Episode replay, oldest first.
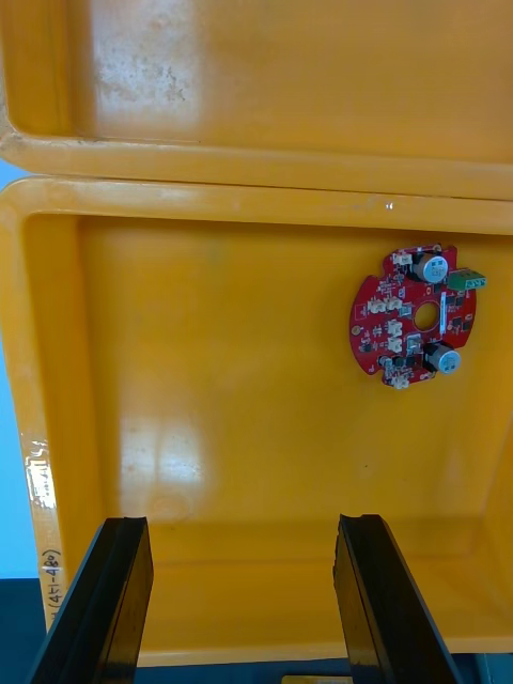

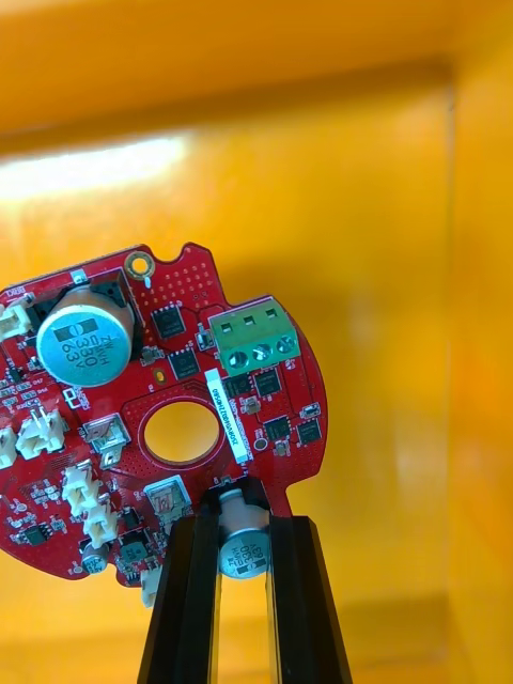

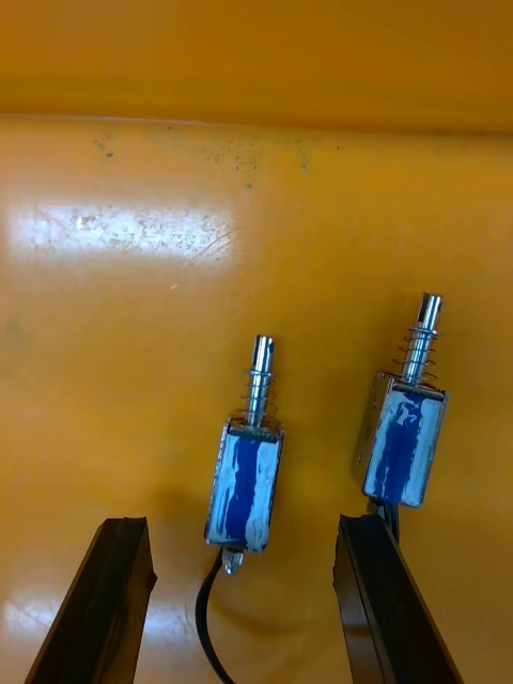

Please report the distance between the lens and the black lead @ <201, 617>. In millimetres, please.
Roughly 121 mm

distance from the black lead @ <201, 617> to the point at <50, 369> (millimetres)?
Roughly 84 mm

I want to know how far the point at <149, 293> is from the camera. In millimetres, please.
Roughly 115 mm

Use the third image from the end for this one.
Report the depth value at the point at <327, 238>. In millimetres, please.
Roughly 253 mm

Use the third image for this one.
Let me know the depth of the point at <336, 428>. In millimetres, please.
Roughly 116 mm

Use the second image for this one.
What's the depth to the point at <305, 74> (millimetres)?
Roughly 125 mm

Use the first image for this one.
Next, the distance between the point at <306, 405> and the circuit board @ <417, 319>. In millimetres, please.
Roughly 92 mm

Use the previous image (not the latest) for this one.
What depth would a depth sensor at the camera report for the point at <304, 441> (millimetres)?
Roughly 111 mm

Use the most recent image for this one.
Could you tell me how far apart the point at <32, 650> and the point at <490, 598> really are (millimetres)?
Roughly 135 mm

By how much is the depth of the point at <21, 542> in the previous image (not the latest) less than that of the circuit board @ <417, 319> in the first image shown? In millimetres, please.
161 mm

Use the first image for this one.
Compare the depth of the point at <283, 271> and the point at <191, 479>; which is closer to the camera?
The point at <283, 271>

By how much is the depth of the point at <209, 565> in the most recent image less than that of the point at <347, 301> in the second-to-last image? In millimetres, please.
30 mm

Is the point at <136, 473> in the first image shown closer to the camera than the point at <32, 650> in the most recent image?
No

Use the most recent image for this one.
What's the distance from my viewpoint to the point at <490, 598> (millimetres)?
Roughly 119 mm

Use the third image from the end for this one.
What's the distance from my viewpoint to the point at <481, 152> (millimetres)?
Roughly 244 mm

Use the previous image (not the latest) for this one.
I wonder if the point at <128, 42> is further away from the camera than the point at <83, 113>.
No

